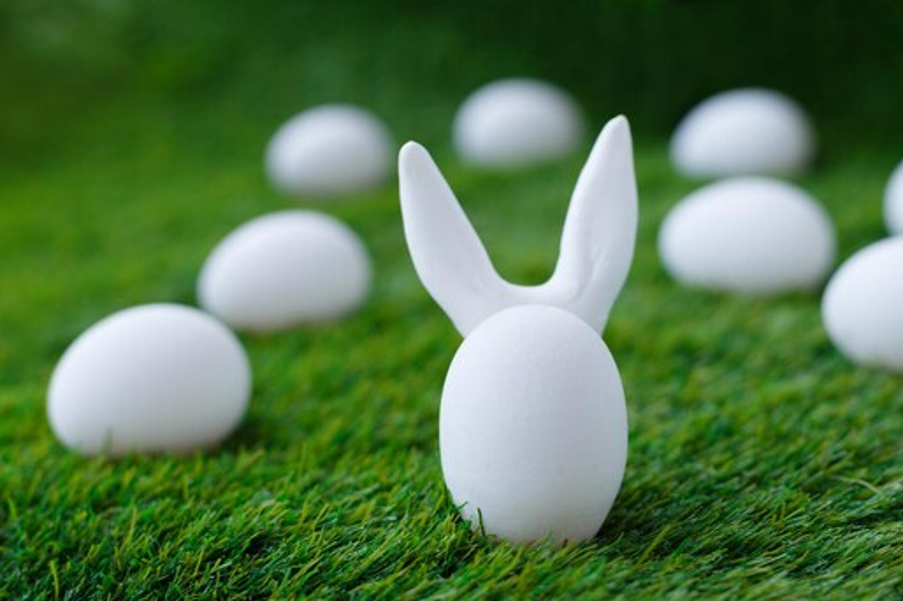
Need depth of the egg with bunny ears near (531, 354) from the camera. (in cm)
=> 40.2 centimetres
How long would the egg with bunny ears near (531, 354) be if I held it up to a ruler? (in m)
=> 0.097 metres
